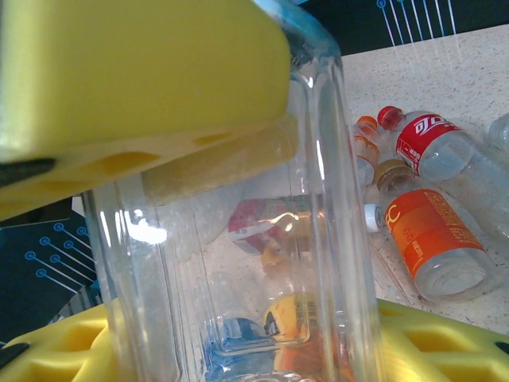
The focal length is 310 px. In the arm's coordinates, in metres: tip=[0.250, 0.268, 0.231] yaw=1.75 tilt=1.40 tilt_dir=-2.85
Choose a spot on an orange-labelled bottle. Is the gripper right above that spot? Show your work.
Orange-labelled bottle: pixel (433, 234)
Where the gripper would land: below the picture
Gap right in the picture ~ 0.067 m
Gap up in the picture ~ 0.124 m
Picture right, in the arm's axes = (cos(yaw), sin(yaw)) = (cos(1.75), sin(1.75)) = (-0.178, 0.984)
Picture up, in the arm's axes = (-sin(yaw), cos(yaw)) = (-0.984, -0.178)
Move = gap right * picture right + gap up * picture up = 0.067 * (-0.178, 0.984) + 0.124 * (-0.984, -0.178) = (-0.134, 0.044) m
New position = tip + move = (0.250, 0.268) + (-0.134, 0.044) = (0.116, 0.312) m
Length of the move = sqrt((-0.134)**2 + 0.044**2) = 0.141 m
Lined up (within 0.02 m)? 0.141 >= 0.02, so no
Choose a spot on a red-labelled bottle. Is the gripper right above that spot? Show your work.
Red-labelled bottle: pixel (433, 143)
Where the gripper would land: below the picture
Gap right in the picture ~ 0.112 m
Gap up in the picture ~ 0.225 m
Picture right, in the arm's axes = (cos(yaw), sin(yaw)) = (cos(1.75), sin(1.75)) = (-0.178, 0.984)
Picture up, in the arm's axes = (-sin(yaw), cos(yaw)) = (-0.984, -0.178)
Move = gap right * picture right + gap up * picture up = 0.112 * (-0.178, 0.984) + 0.225 * (-0.984, -0.178) = (-0.241, 0.070) m
New position = tip + move = (0.250, 0.268) + (-0.241, 0.070) = (0.009, 0.338) m
Length of the move = sqrt((-0.241)**2 + 0.070**2) = 0.251 m
Lined up (within 0.02 m)? 0.251 >= 0.02, so no
